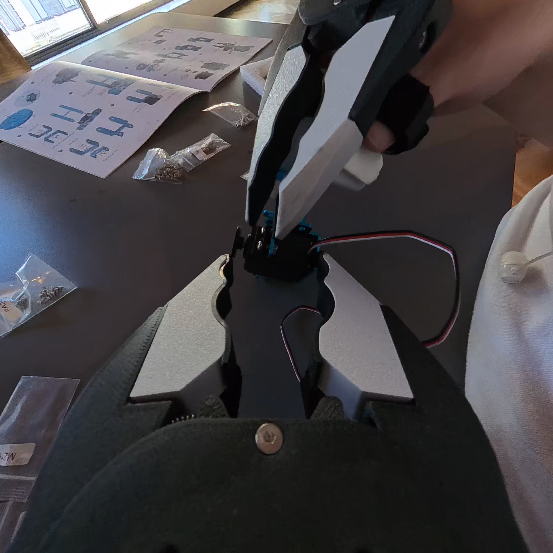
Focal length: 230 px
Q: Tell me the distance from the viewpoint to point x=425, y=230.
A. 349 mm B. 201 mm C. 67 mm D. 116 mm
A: B. 201 mm
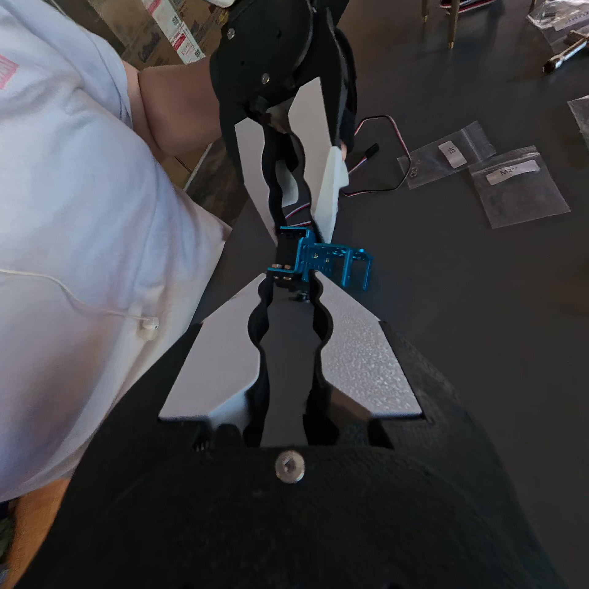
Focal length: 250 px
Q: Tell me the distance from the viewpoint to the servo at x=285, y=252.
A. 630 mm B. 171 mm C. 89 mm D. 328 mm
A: B. 171 mm
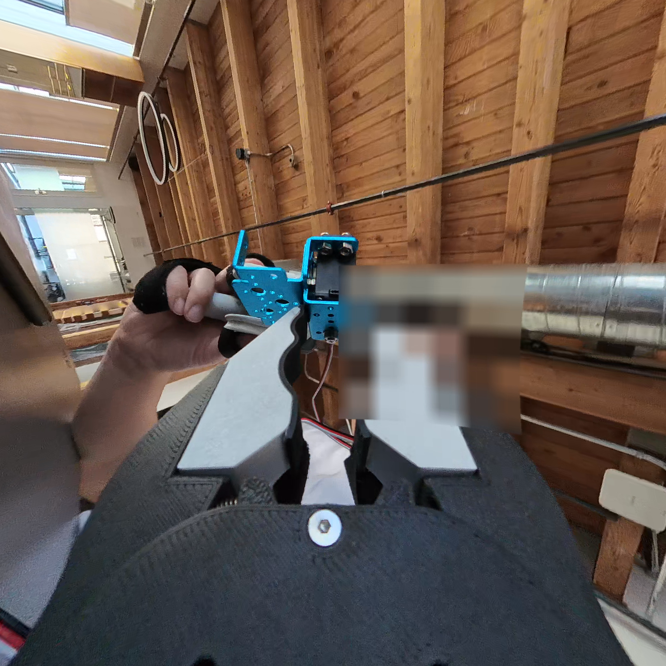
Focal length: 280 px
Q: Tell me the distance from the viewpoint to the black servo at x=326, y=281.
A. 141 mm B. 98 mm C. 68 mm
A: A. 141 mm
